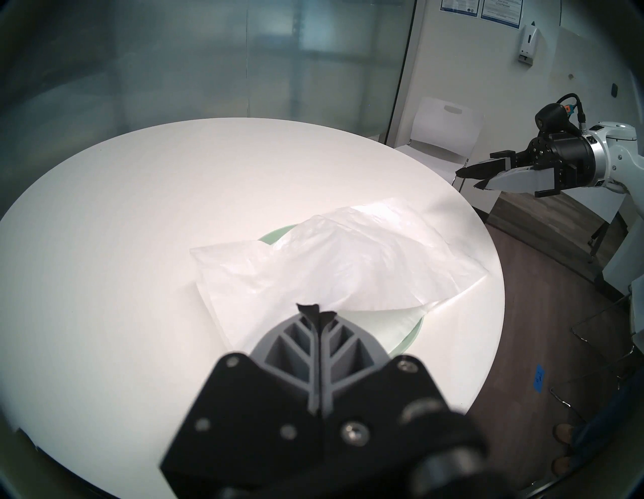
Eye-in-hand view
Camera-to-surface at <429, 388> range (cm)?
6.6 centimeters
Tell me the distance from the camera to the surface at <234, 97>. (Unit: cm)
86.8 centimeters
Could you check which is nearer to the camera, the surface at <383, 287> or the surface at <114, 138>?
The surface at <383, 287>
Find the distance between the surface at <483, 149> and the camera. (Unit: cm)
174.3 centimeters
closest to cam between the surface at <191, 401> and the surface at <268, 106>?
The surface at <191, 401>
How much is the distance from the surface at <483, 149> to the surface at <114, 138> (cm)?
223.4 centimeters
